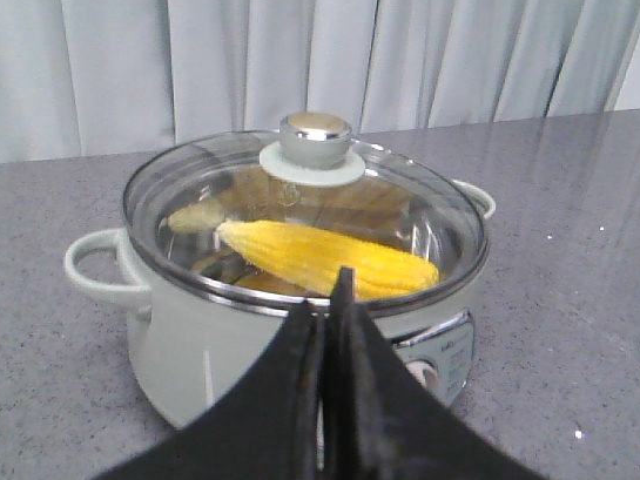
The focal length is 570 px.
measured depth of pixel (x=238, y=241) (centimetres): 35.8
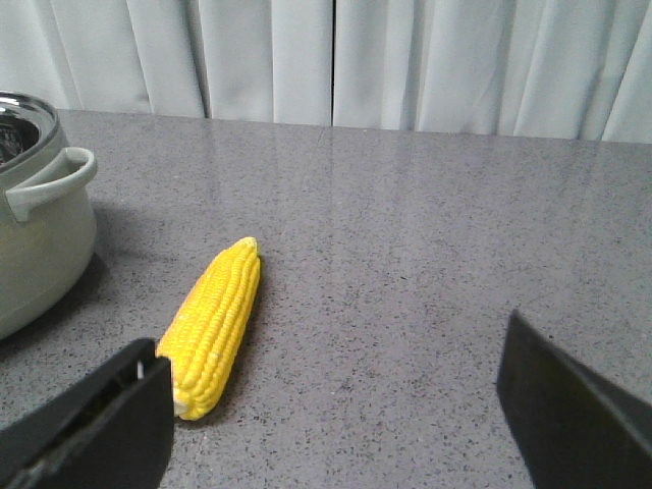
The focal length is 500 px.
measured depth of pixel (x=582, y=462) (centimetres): 8.3
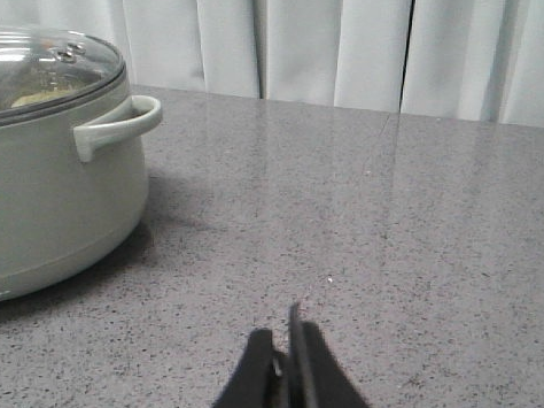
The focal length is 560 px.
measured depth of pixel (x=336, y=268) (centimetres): 43.9
